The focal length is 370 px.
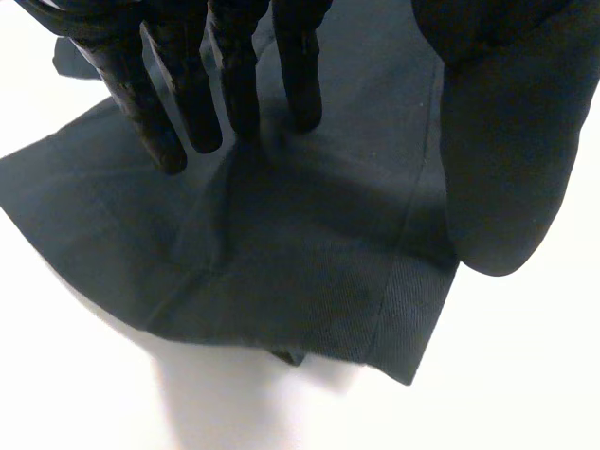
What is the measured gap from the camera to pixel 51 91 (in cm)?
32.2

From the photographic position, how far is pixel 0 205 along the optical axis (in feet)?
0.641

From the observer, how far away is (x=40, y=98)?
12.46 inches

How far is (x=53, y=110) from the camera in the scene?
1.003 ft

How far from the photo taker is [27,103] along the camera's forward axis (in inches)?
12.32

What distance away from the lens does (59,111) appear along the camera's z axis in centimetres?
30.4
